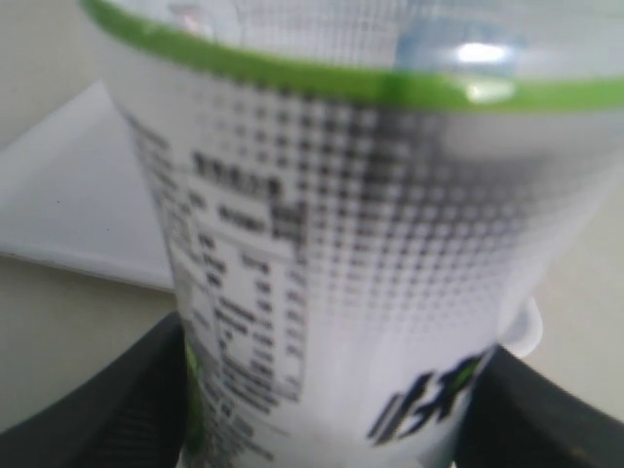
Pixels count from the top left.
hand lateral shift for the tray at [68, 194]	12.1 cm to the left
fingertip plane to the tray at [68, 194]	13.1 cm
